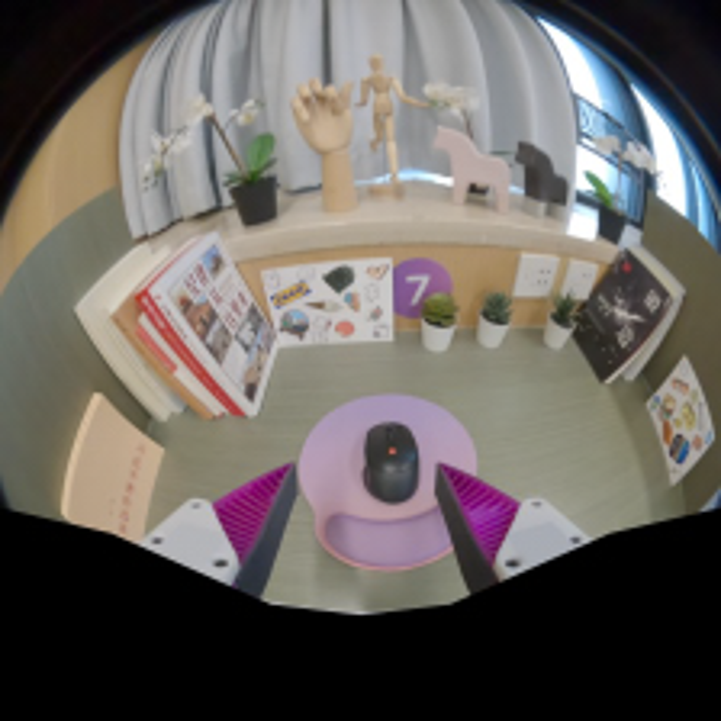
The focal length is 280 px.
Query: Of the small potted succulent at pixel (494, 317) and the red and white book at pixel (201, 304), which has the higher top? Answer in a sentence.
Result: Of the small potted succulent at pixel (494, 317) and the red and white book at pixel (201, 304), the red and white book is taller.
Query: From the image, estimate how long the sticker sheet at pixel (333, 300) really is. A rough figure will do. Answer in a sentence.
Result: The longest measurement of the sticker sheet at pixel (333, 300) is around 0.21 m.
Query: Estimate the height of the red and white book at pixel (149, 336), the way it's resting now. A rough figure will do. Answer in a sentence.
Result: The red and white book at pixel (149, 336) rises 0.20 m from the table.
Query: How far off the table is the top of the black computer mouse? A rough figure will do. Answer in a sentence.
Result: Measured up from the table, the highest point of the black computer mouse is at 0.05 m.
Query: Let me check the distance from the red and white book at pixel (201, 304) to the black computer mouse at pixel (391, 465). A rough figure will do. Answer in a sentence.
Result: The distance separating the red and white book at pixel (201, 304) and the black computer mouse at pixel (391, 465) is roughly 0.31 m.
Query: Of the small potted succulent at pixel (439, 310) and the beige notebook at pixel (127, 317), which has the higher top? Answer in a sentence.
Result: The one that's taller is the beige notebook.
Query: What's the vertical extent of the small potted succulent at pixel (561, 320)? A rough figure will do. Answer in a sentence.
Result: In this pose, the height of the small potted succulent at pixel (561, 320) is 0.10 m.
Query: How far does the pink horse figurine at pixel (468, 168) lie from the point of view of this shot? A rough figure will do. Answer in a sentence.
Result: The pink horse figurine at pixel (468, 168) sits 0.38 m from the camera.
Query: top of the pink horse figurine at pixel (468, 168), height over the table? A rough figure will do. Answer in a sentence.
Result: The top of the pink horse figurine at pixel (468, 168) is 0.35 m above the table.
